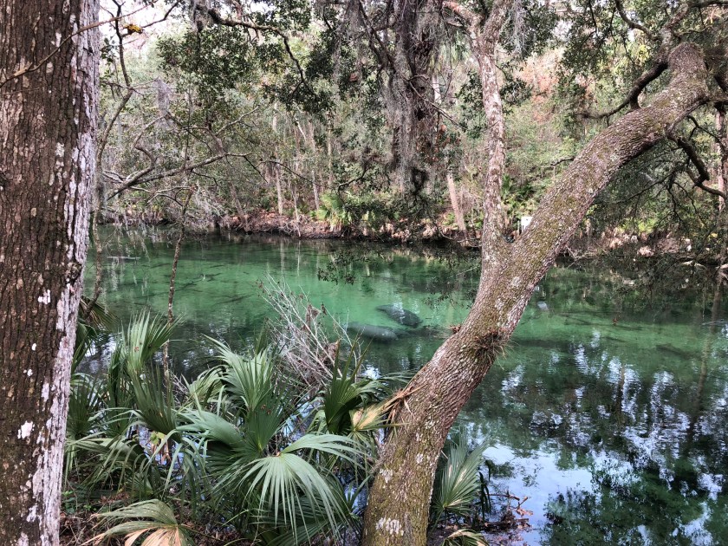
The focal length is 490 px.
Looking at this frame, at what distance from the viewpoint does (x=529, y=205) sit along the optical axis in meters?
21.3

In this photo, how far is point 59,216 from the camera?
1894 mm

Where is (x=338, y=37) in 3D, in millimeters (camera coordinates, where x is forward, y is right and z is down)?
(5934, -309, -2846)

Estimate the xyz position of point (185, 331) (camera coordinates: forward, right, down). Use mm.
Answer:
(11320, -4110, 1350)

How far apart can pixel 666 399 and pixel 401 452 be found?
689 centimetres

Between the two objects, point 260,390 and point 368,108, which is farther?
point 368,108

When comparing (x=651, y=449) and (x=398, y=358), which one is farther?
(x=398, y=358)

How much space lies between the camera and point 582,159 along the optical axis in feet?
13.8

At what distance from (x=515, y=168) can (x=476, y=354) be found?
67.6ft

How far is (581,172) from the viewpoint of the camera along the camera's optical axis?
13.5 feet

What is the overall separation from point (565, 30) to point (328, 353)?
608 centimetres

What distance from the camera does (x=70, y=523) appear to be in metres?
3.13

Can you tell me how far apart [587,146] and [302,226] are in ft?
75.5

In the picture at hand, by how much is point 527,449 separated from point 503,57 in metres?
10.4

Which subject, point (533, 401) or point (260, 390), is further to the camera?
point (533, 401)

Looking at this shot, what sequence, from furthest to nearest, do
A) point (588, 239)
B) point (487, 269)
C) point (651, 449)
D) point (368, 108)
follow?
point (588, 239), point (368, 108), point (651, 449), point (487, 269)

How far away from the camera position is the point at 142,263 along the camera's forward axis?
19.8m

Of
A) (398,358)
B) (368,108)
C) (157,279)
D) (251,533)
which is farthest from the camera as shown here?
(157,279)

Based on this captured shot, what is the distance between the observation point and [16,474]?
186 centimetres

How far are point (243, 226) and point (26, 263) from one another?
2763 cm

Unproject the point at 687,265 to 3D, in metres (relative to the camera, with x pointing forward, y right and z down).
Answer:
(9.56, 6.31, -0.14)

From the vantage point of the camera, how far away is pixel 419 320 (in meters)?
13.1

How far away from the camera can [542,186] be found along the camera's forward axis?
21.2 meters
